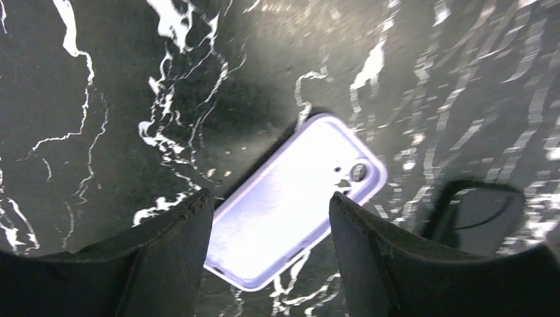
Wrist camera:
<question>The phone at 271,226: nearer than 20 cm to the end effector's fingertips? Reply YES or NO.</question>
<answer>YES</answer>
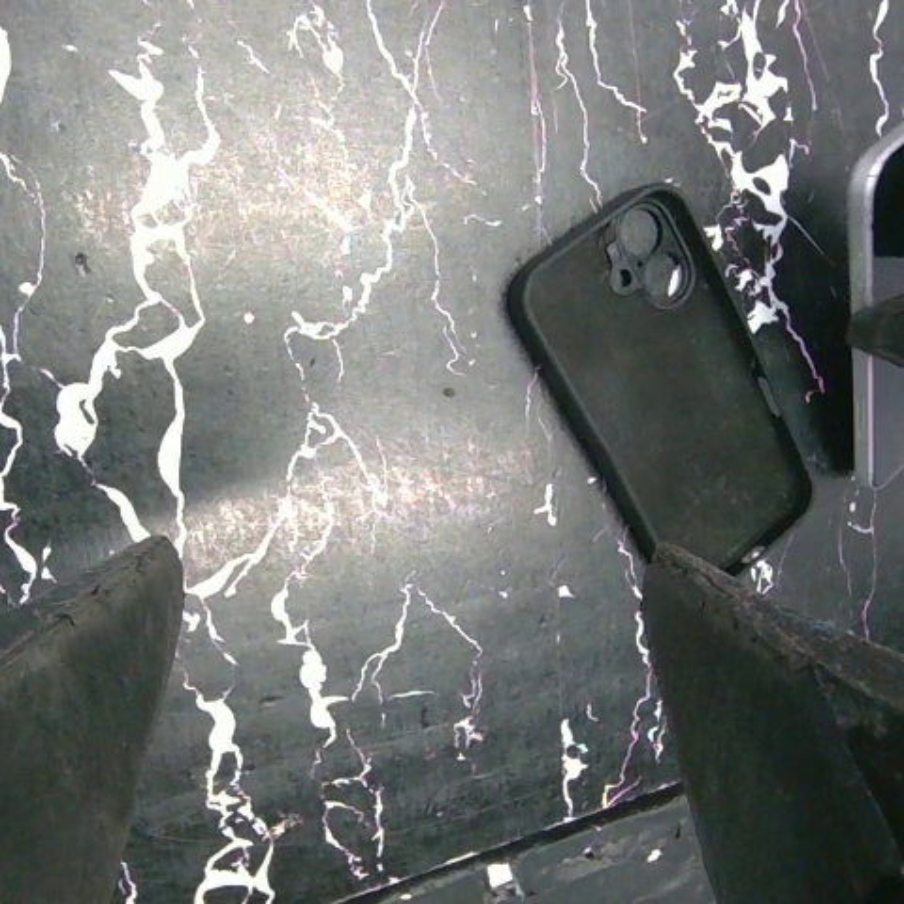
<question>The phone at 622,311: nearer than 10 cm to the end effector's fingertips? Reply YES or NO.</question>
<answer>NO</answer>
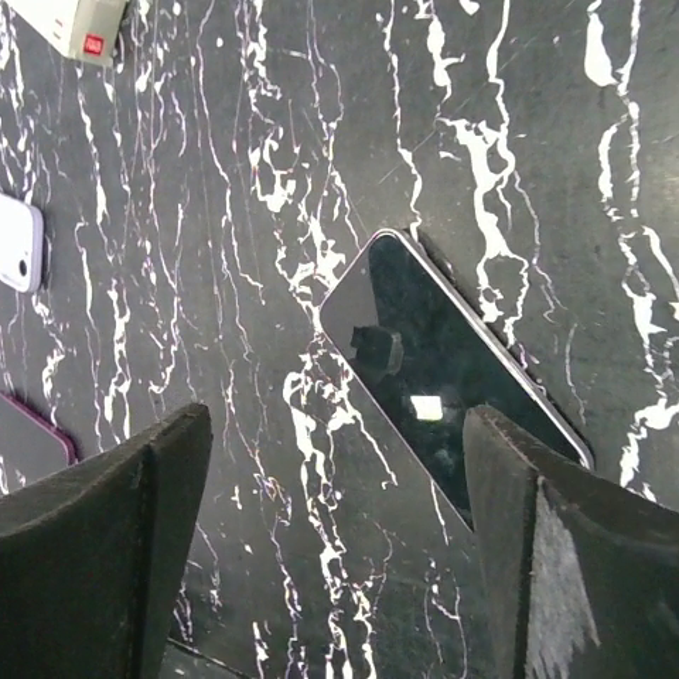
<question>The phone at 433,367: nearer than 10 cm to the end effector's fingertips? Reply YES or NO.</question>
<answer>NO</answer>
